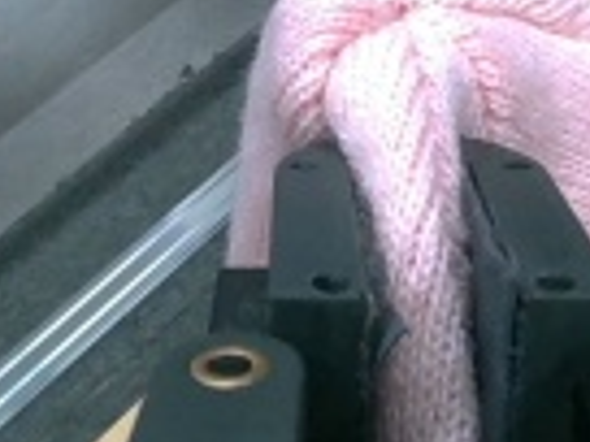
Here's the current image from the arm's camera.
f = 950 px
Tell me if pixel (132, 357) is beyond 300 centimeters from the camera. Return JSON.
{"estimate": false}
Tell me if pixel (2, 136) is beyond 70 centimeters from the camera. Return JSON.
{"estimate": true}
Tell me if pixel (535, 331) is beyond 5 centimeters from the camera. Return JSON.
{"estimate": true}
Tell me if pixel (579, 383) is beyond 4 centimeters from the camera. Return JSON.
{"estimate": true}
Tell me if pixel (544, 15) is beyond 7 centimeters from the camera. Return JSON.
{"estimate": true}
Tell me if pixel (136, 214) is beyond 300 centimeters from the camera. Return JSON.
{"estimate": false}
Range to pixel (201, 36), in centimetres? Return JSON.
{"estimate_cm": 168}
